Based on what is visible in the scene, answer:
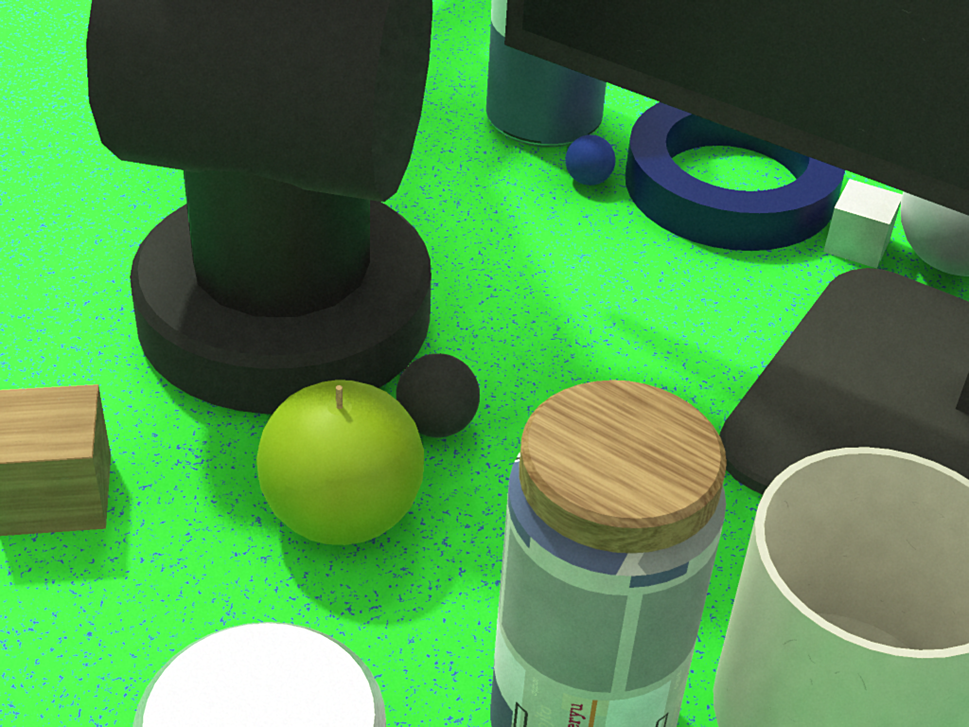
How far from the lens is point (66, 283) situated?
0.717m

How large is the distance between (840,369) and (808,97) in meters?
0.138

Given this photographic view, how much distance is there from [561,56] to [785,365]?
0.570 ft

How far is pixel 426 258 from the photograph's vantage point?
2.266 ft

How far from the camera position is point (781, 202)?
0.753 m

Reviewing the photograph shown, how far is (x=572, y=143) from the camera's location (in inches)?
30.99

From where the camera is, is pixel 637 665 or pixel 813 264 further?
pixel 813 264

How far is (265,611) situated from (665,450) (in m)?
0.203

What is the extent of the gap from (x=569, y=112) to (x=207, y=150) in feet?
0.892

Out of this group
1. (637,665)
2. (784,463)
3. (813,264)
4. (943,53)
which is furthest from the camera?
(813,264)

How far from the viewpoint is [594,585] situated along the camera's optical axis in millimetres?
440

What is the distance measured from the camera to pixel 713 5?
60.6 cm

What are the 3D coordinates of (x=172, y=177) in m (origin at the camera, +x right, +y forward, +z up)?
(-0.165, 0.785, 0.098)

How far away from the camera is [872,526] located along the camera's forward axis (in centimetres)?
54.8

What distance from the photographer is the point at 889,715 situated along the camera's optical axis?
479 mm

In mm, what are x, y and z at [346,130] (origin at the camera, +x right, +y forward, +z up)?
(-52, 563, 88)

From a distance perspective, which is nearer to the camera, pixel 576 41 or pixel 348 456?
pixel 348 456
